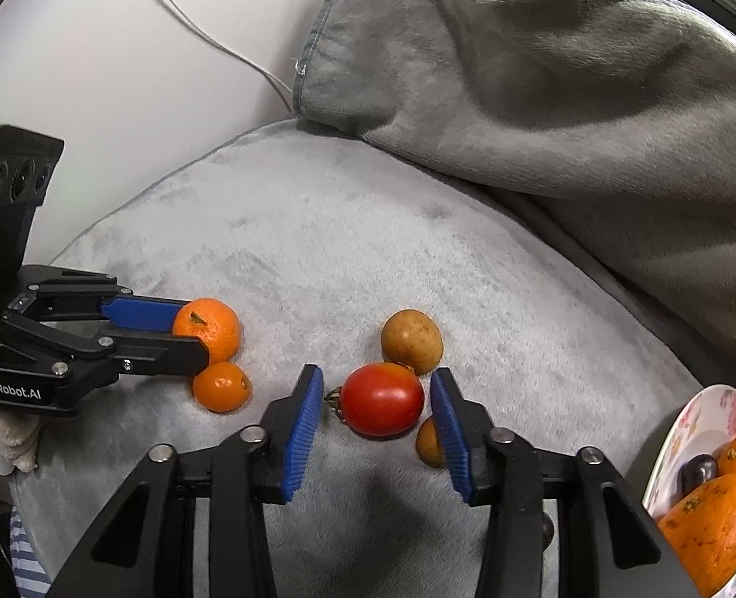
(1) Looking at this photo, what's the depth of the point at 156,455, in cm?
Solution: 6 centimeters
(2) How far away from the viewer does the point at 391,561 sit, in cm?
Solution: 9 centimeters
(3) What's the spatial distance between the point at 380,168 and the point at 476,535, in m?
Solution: 0.25 meters
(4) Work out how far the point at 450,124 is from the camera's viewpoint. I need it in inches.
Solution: 8 inches
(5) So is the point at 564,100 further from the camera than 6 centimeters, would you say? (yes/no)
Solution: yes
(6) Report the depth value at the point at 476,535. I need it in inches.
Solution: 4 inches
